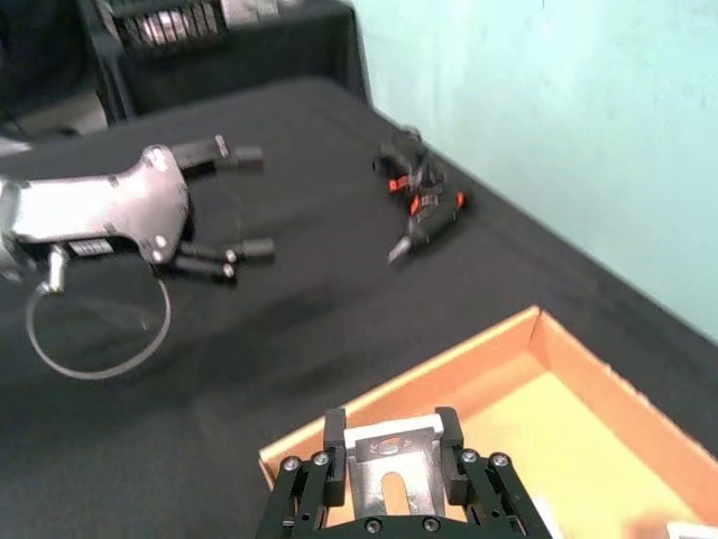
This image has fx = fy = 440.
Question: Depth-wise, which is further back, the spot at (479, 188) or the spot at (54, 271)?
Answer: The spot at (479, 188)

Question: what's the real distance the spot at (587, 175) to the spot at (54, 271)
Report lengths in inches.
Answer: 27.3 in

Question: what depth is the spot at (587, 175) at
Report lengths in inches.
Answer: 26.6 in

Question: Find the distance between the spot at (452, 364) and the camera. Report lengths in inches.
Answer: 11.1 in

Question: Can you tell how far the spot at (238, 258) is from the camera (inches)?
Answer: 10.8 in

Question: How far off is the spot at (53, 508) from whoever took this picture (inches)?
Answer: 10.2 in

